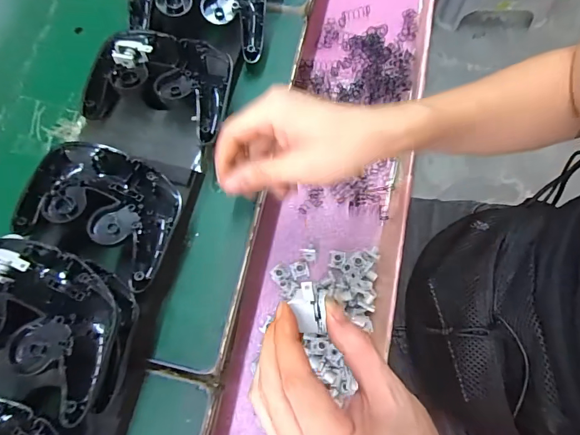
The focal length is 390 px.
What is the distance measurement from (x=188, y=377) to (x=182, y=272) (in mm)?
94

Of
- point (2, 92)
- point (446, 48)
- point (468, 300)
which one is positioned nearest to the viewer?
point (468, 300)

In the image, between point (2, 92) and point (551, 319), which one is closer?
point (551, 319)

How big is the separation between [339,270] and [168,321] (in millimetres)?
199

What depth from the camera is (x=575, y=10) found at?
1.26 meters

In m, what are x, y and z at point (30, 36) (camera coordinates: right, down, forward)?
(-0.318, -0.221, 0.474)

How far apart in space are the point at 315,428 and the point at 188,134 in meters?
0.29

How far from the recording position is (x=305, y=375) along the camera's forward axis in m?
0.21

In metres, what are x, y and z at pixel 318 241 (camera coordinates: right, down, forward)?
(0.034, 0.029, 0.468)

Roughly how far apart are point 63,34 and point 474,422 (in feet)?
2.08

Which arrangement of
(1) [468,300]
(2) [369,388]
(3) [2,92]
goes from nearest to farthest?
(2) [369,388] → (1) [468,300] → (3) [2,92]

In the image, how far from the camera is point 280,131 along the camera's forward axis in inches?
11.46

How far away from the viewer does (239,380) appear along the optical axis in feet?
1.40

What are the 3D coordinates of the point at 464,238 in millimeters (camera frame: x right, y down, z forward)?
(198, 24, 442)

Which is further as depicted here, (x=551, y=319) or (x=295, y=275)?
(x=295, y=275)

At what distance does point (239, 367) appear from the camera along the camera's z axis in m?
0.43

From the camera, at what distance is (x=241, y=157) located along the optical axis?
30.0 cm

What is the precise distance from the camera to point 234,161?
11.81 inches

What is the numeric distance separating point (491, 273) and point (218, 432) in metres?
0.33

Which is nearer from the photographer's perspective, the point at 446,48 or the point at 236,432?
the point at 236,432

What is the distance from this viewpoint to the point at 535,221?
0.40 metres

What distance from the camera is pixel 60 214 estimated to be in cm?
32.1

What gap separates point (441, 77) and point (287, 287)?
102.1 centimetres
